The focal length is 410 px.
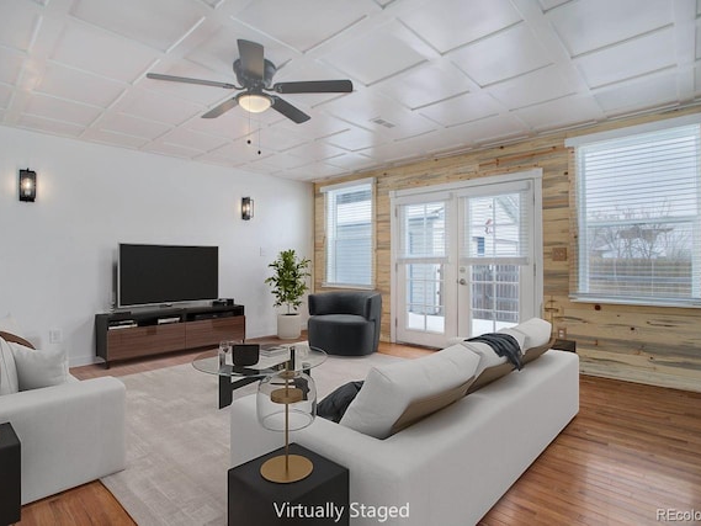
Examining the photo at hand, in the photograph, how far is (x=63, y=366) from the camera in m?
2.17

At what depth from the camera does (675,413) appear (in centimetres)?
321

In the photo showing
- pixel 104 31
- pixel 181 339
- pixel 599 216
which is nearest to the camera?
pixel 104 31

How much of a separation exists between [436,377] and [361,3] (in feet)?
6.63

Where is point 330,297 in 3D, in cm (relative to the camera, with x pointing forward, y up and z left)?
(561, -47, 28)

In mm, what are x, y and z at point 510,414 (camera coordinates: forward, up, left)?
(1963, -723, -764)

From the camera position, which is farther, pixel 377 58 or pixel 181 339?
pixel 181 339

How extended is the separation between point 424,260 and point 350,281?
57.1 inches

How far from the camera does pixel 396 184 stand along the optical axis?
5.93 metres

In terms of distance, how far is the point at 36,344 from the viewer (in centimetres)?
328

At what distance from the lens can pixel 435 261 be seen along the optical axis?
5.46 metres

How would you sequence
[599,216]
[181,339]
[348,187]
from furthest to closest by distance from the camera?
1. [348,187]
2. [181,339]
3. [599,216]

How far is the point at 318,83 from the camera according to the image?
2.61 metres

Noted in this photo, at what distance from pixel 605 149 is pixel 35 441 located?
5100 millimetres

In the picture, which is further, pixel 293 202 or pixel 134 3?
pixel 293 202

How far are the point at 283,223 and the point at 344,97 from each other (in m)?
3.49

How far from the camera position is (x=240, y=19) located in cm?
237

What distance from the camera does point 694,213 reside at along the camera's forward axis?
3715 mm

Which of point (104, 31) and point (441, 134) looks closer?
point (104, 31)

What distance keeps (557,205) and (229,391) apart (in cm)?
381

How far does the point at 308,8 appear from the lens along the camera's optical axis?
2289mm

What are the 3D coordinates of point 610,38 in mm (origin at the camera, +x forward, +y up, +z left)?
(2634, 1432, -1657)

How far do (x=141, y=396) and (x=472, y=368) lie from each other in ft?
9.79
